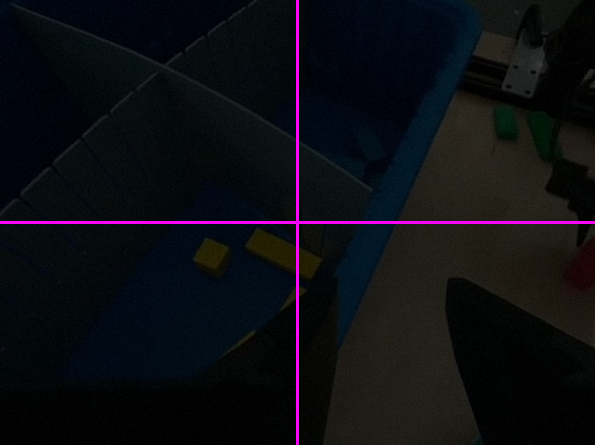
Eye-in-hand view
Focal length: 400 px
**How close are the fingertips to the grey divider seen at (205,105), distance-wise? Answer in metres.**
0.335 meters.

